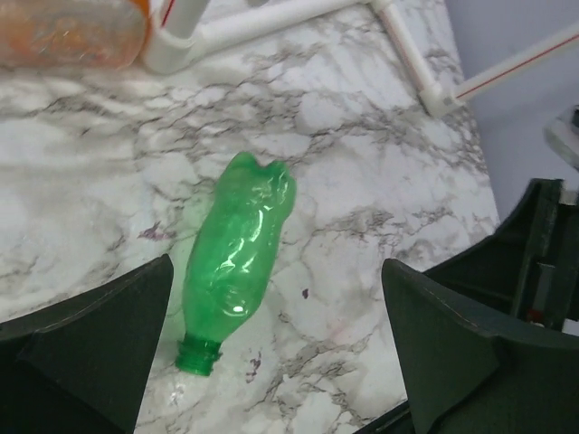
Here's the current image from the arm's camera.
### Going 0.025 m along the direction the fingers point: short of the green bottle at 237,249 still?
yes

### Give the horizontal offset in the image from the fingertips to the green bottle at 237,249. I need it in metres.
left: 0.031 m

